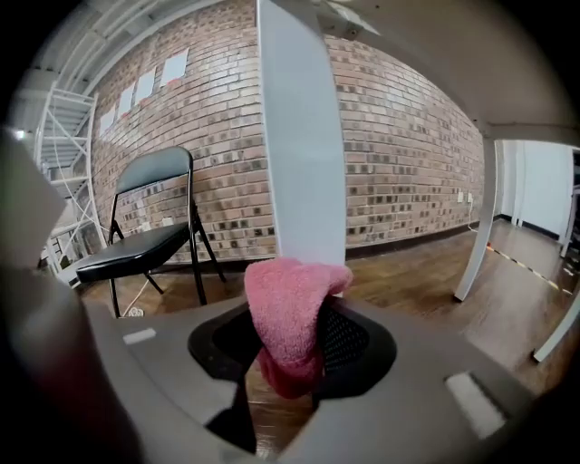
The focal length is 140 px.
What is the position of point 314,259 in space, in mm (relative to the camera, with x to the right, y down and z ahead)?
(18, 26, 108)

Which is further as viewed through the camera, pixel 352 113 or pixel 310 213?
pixel 352 113

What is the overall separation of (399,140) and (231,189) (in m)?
1.063

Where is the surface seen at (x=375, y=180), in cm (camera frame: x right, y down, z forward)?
(49.1, -27.8, 71.8)

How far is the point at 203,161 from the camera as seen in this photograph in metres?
0.641

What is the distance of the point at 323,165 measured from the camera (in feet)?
0.306

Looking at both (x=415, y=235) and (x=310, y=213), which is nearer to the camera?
(x=310, y=213)

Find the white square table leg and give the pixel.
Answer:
(299, 136)

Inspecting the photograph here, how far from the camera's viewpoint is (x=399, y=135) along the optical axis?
63.8 centimetres

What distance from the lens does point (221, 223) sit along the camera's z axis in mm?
745

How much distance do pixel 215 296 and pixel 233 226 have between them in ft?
1.322

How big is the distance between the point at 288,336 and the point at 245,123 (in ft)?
2.783

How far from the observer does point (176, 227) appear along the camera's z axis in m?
0.423

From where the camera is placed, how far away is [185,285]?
70.8 centimetres

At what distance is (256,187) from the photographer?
0.700 metres

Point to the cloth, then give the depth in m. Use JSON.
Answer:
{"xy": [288, 317], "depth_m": 0.065}

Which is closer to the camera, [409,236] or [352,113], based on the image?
[352,113]

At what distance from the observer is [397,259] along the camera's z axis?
764 mm

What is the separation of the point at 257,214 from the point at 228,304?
0.701 m
